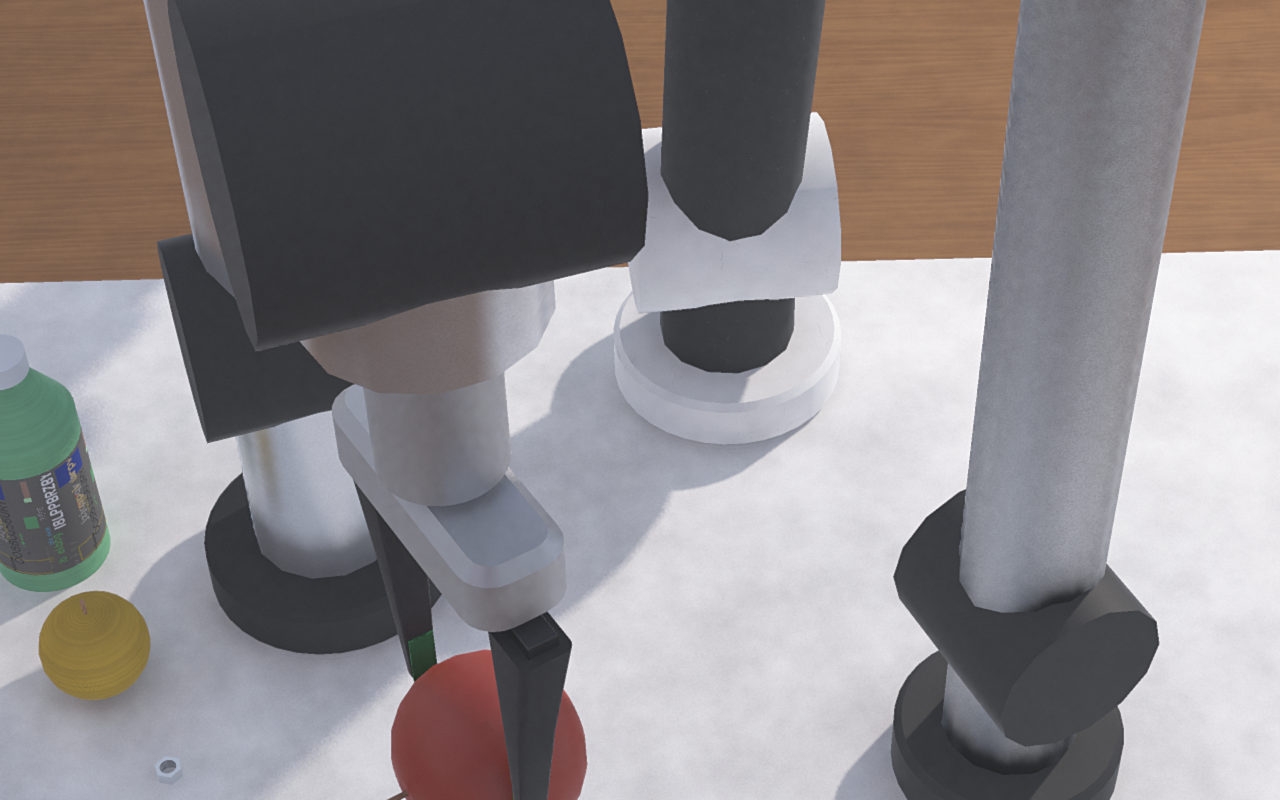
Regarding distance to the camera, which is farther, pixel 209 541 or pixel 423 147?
pixel 209 541

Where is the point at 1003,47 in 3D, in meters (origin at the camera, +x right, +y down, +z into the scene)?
(0.414, -0.401, 2.767)

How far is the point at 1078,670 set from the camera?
3.850 feet

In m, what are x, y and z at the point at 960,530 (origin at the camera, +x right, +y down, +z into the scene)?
(0.158, 0.064, 1.197)

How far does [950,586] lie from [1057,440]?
14.1cm

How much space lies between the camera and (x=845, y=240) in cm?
254.2

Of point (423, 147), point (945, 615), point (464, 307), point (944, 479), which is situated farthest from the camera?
point (944, 479)

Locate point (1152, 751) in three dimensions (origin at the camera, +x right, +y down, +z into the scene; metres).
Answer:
(0.275, 0.188, 1.303)

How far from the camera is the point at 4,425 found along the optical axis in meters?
1.32

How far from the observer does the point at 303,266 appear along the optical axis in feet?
2.21

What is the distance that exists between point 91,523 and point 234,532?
0.08 metres

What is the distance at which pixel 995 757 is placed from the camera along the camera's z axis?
1245 mm

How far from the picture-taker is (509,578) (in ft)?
2.57

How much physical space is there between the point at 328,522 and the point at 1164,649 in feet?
1.53

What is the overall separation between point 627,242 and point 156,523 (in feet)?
2.58

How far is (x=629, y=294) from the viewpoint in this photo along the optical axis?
1.52m

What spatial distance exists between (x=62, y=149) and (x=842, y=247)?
0.87 meters

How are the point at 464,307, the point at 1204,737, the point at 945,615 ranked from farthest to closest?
the point at 1204,737 > the point at 945,615 > the point at 464,307

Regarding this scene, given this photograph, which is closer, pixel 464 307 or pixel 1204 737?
pixel 464 307

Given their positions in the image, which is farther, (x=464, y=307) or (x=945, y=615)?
(x=945, y=615)

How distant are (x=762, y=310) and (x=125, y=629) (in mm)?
410

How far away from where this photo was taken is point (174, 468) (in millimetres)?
1466

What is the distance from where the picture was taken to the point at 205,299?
3.974ft
